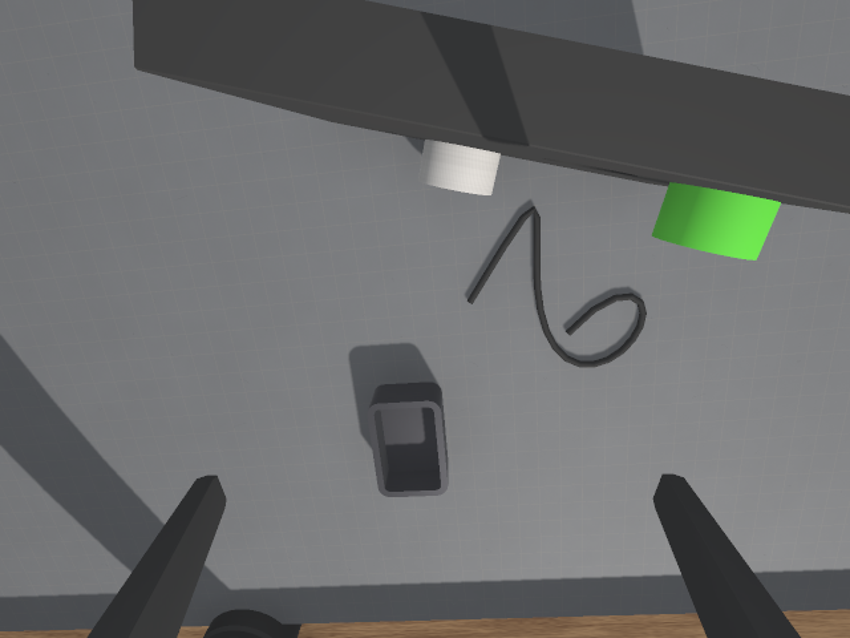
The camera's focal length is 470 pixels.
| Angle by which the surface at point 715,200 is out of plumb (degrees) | 57° |
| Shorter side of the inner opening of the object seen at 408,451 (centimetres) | 4.5 centimetres |
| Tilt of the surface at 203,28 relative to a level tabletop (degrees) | 0° |
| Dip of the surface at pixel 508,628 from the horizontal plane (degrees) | 90° |
